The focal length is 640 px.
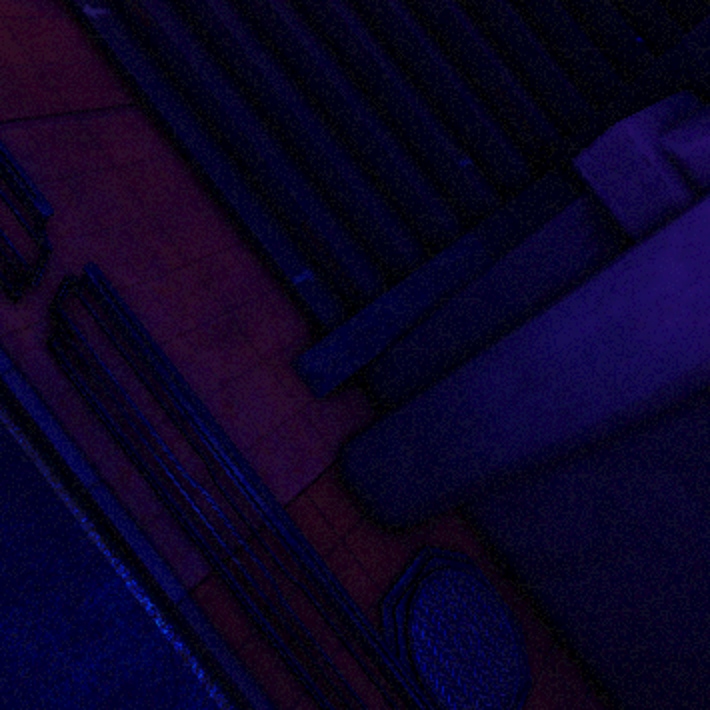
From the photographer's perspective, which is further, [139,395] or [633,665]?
[633,665]

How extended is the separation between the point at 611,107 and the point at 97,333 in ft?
22.3

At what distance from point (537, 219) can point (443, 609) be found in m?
5.13

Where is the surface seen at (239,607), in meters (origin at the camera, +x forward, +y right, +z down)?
(5.53, -1.06, 2.29)

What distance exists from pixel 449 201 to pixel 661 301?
183 inches

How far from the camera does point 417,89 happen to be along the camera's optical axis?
9.38 meters

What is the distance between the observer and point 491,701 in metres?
6.64

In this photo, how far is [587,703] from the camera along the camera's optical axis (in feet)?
25.2

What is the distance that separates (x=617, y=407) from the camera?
517cm

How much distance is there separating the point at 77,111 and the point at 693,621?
8.88 metres

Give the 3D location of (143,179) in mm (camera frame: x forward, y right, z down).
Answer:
(7529, -2508, -2039)

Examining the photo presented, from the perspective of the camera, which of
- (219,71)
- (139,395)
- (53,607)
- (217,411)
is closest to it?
(53,607)

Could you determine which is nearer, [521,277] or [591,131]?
[521,277]

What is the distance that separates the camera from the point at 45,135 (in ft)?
22.8

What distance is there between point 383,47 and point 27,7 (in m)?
4.59

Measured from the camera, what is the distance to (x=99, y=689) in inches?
183

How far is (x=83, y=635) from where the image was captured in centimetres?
478

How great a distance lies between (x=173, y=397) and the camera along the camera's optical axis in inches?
195

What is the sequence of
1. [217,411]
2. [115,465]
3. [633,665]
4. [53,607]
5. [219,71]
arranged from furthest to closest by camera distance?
[219,71] > [633,665] > [217,411] > [115,465] > [53,607]

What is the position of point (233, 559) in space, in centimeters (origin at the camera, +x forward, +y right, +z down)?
(539, -108, 179)

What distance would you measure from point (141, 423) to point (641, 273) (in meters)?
4.38

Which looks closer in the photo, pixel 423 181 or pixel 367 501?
pixel 367 501

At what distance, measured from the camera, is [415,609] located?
21.8 feet
